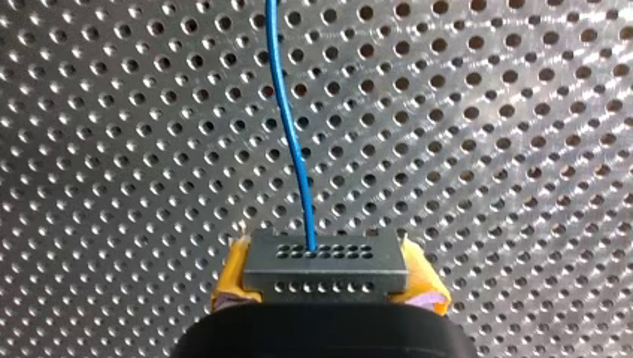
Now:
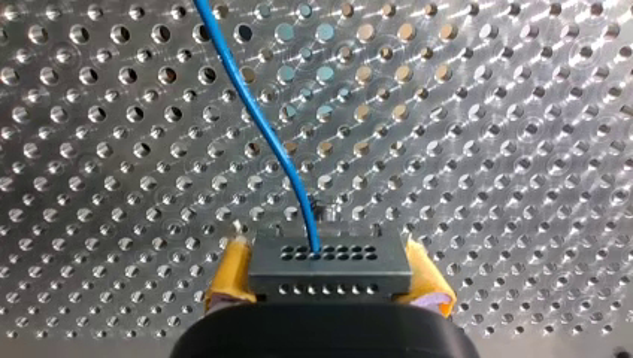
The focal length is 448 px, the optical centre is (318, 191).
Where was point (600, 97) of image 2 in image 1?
out of view
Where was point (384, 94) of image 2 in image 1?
out of view
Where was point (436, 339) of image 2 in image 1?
on the gripper
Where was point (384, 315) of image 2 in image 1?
on the gripper
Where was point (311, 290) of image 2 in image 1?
moved
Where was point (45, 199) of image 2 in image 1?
out of view
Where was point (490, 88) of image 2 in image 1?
out of view
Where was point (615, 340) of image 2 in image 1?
out of view
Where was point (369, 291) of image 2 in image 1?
moved
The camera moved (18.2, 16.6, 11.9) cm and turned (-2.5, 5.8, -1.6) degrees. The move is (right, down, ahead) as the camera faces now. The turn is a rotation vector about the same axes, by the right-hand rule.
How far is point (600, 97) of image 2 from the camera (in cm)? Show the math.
Match in image 1: out of view, so can't triangulate
Depth ≈ 23.7 cm
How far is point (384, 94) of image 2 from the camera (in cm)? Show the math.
Match in image 1: out of view, so can't triangulate
Depth ≈ 23.7 cm
